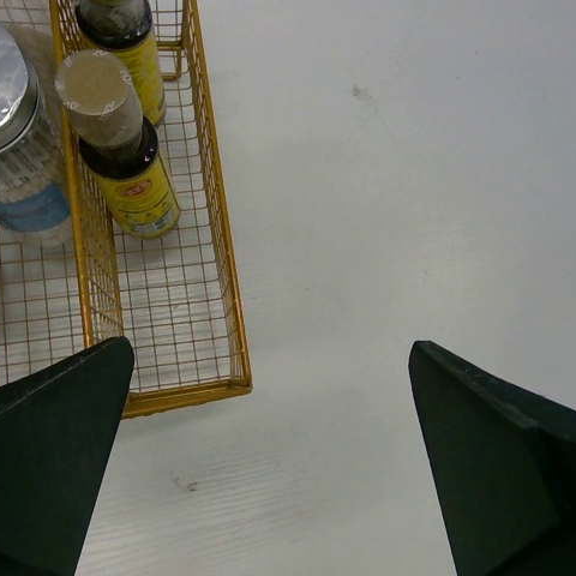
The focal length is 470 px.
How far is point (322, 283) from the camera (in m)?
0.382
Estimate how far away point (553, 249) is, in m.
0.441
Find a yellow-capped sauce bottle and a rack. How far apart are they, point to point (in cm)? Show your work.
Yellow-capped sauce bottle: at (94, 87), depth ≈ 17.5 cm
Rack: at (43, 305), depth ≈ 33.1 cm
Difference in the image plane ≈ 13.2 cm
Depth difference = 33.1 - 17.5 = 15.6 cm
Distance = sqrt(difference in the image plane^2 + depth difference^2) = sqrt(13.2^2 + 15.6^2) = 20.4 cm
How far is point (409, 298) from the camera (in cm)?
39.7
